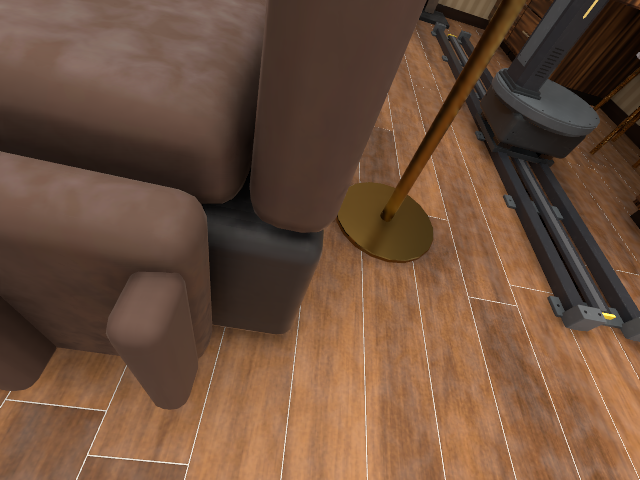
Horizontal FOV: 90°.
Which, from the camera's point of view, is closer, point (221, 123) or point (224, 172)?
point (221, 123)

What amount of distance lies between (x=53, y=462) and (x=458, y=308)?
2.683 ft

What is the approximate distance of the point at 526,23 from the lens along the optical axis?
2.066 m

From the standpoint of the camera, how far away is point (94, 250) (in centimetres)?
27.1

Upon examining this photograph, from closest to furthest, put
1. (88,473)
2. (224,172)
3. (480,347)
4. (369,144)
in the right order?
(224,172) → (88,473) → (480,347) → (369,144)

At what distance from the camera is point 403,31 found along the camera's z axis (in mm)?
235

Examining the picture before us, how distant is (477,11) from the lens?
2.546 m

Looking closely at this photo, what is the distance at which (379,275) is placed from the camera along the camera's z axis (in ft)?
2.639

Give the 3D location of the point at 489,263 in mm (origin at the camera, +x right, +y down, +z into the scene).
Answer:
(492, 68, 927)

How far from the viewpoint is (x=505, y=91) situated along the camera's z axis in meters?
1.178

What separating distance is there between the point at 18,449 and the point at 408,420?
24.38 inches

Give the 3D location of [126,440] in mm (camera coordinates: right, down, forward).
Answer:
(-297, 308, 491)

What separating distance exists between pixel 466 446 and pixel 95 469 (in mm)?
621

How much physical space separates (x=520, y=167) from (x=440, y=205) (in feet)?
1.647

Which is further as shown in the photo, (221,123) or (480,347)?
(480,347)

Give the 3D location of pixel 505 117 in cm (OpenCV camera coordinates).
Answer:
(70.8, -46.7, 122.0)

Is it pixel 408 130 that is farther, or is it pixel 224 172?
pixel 408 130

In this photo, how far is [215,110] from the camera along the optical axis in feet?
1.056

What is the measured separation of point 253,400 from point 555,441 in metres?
0.616

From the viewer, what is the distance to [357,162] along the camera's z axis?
0.335 metres

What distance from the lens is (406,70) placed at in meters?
1.686

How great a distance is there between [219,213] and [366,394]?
0.447 metres

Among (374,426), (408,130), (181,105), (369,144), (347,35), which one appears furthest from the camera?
(408,130)
